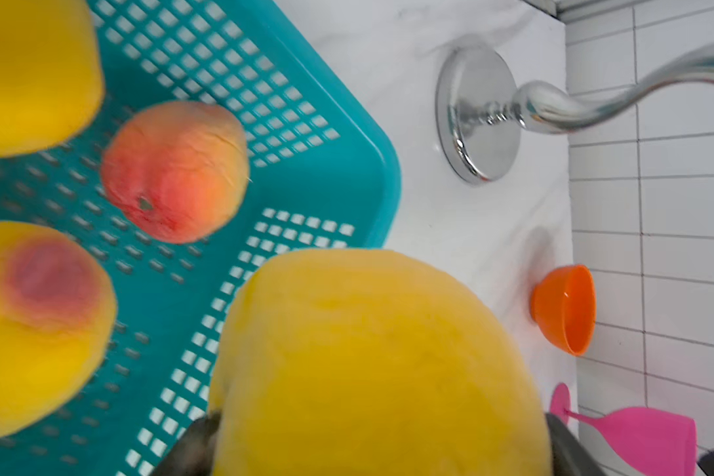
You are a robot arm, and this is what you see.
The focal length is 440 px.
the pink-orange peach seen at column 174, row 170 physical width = 7cm.
